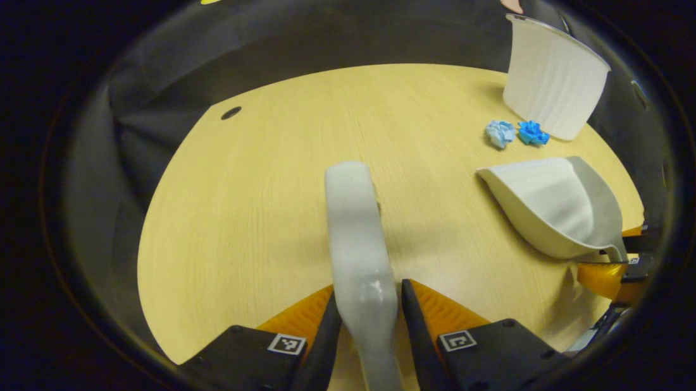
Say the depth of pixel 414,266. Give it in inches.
5.9 inches

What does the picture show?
A gripper holds a pale handled object over a light wooden table, with a dustpan, a white bin and some blue scraps to the right.

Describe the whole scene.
A wide-angle view looks down on a pale yellow wooden table with dark material behind it. Black and orange gripper fingers hold a long whitish object in the middle. On the right are a pale dustpan held by another gripper, two crumpled blue pieces and a white bin.

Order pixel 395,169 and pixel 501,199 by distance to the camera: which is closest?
pixel 501,199

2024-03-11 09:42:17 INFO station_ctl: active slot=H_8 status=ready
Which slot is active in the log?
The active slot is H_8.

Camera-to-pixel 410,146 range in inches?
9.1 inches

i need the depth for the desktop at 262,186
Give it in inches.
8.8 inches

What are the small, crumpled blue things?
They look like two crumpled balls of blue paper.

